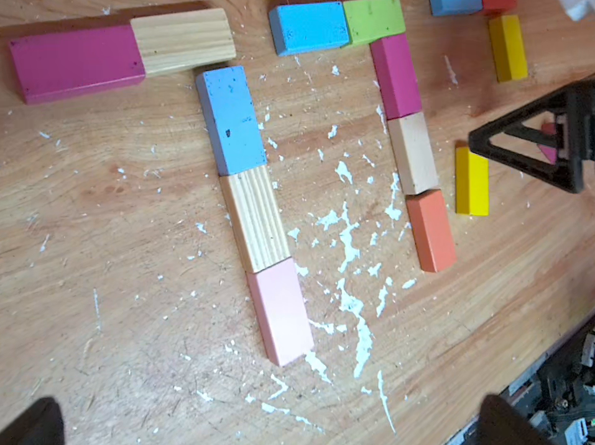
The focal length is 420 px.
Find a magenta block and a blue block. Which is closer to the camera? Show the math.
Magenta block: at (78, 62), depth ≈ 21.4 cm
Blue block: at (222, 89), depth ≈ 25.5 cm
Depths: 21.4 < 25.5
Closer to the camera: magenta block
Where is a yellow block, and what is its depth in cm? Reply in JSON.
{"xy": [505, 26], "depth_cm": 41.3}
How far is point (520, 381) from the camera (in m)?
0.418
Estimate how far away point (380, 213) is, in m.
0.333
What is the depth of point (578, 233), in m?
0.489
